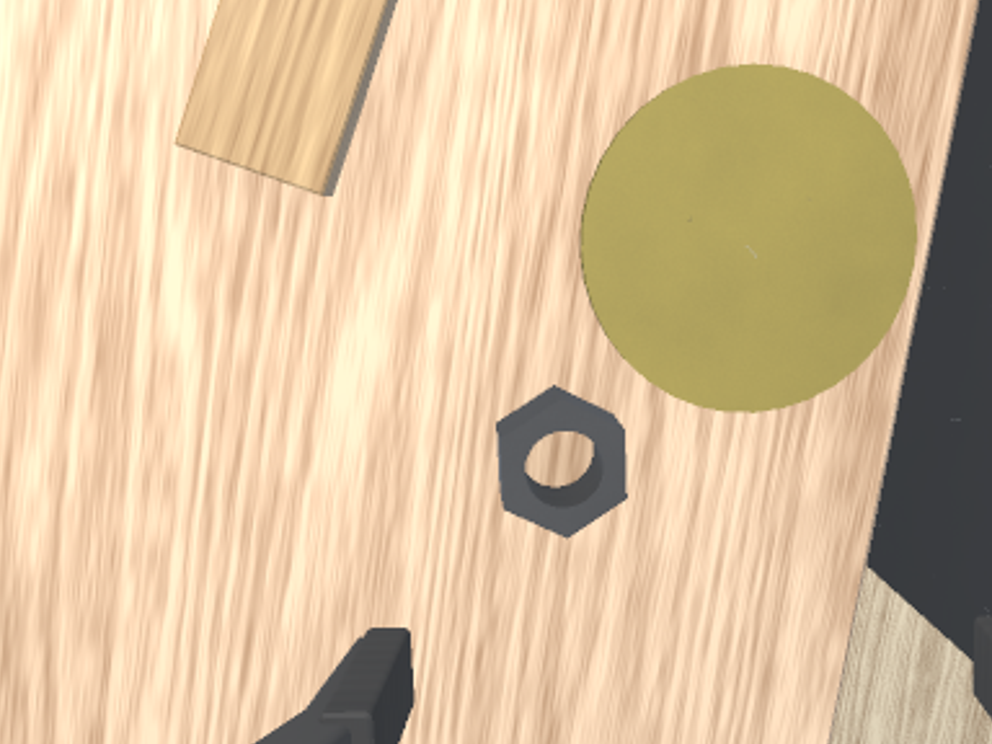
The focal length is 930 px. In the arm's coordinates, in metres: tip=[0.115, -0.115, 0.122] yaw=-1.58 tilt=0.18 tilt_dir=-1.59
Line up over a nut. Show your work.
Nut: pixel (577, 494)
Going straight down, the gripper lands at: (580, 447)
Offset right in the image ≈ -0.003 m
Offset up in the image ≈ -0.009 m
Image right, in the arm's axes = (cos(yaw), sin(yaw)) = (cos(-1.58), sin(-1.58)) = (-0.009, -1.000)
Image up, in the arm's axes = (-sin(yaw), cos(yaw)) = (1.000, -0.009)
Move = offset right × image right + offset up × image up = -0.003 × (-0.009, -1.000) + (-0.009) × (1.000, -0.009) = (-0.009, 0.003) m
Target = tip + move = (0.115, -0.115) + (-0.009, 0.003) = (0.106, -0.112) m
Distance to move = √((-0.009)² + 0.003²) = 0.009 m
Lined up to begin with (within 0.02 m)? 0.009 < 0.02, so yes
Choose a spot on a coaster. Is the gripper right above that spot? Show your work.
Coaster: pixel (747, 238)
Going straight down, the gripper lands at: (580, 447)
Offset right in the image ≈ 0.046 m
Offset up in the image ≈ 0.055 m
Image right, in the arm's axes = (cos(yaw), sin(yaw)) = (cos(-1.58), sin(-1.58)) = (-0.009, -1.000)
Image up, in the arm's axes = (-sin(yaw), cos(yaw)) = (1.000, -0.009)
Move = offset right × image right + offset up × image up = 0.046 × (-0.009, -1.000) + 0.055 × (1.000, -0.009) = (0.055, -0.046) m
Target = tip + move = (0.115, -0.115) + (0.055, -0.046) = (0.170, -0.161) m
Distance to move = √(0.055² + (-0.046)²) = 0.072 m
Lined up (within 0.02 m)? 0.072 ≥ 0.02, so no
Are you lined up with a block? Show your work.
Block: pixel (293, 45)
Going straight down, the gripper lands at: (580, 447)
Offset right in the image ≈ -0.065 m
Offset up in the image ≈ 0.104 m
Image right, in the arm's axes = (cos(yaw), sin(yaw)) = (cos(-1.58), sin(-1.58)) = (-0.009, -1.000)
Image up, in the arm's axes = (-sin(yaw), cos(yaw)) = (1.000, -0.009)
Move = offset right × image right + offset up × image up = -0.065 × (-0.009, -1.000) + 0.104 × (1.000, -0.009) = (0.105, 0.064) m
Target = tip + move = (0.115, -0.115) + (0.105, 0.064) = (0.220, -0.051) m
Distance to move = √(0.105² + 0.064²) = 0.123 m
Lined up (within 0.02 m)? 0.123 ≥ 0.02, so no
